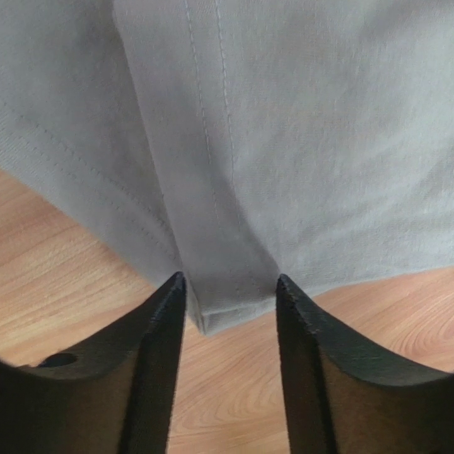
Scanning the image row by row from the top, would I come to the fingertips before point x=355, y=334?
yes
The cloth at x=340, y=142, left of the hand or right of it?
right
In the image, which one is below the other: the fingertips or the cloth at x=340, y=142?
the fingertips
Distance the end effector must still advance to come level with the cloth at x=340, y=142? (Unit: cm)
2.8
